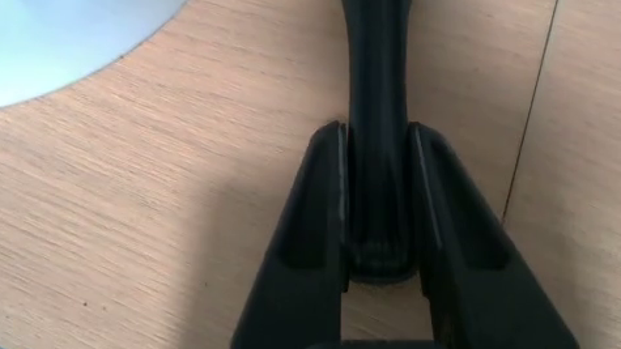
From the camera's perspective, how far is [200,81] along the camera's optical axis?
0.468 ft

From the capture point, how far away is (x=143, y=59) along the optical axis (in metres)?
0.148

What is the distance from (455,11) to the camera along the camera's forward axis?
5.86 inches

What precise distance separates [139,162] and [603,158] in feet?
0.474

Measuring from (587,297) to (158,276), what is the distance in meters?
0.122

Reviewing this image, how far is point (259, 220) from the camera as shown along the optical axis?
0.419 feet

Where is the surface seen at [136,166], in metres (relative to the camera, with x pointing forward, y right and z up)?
(0.135, -0.053, 0.003)

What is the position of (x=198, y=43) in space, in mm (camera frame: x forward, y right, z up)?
(148, -38, 45)

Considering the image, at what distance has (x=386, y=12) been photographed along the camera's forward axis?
129 mm

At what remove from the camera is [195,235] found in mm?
129

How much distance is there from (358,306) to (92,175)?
9.0 centimetres

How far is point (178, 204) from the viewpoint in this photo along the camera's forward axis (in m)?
0.131

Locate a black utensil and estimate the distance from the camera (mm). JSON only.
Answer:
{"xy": [377, 34], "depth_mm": 128}

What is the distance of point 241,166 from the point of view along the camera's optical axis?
0.132m

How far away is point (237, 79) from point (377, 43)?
47mm
